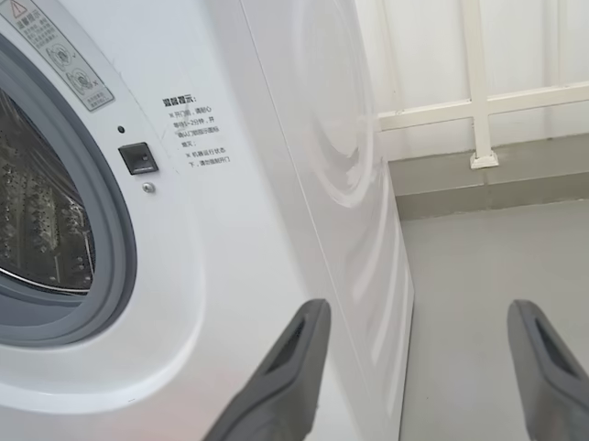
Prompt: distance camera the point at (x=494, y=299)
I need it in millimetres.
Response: ~766 millimetres

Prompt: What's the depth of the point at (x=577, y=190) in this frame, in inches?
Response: ~37.2 inches

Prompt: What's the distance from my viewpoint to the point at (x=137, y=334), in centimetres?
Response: ~47.9 centimetres

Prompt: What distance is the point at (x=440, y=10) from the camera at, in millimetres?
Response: ~1006 millimetres

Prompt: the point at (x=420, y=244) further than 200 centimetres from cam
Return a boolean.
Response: False

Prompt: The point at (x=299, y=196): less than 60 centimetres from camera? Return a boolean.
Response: True

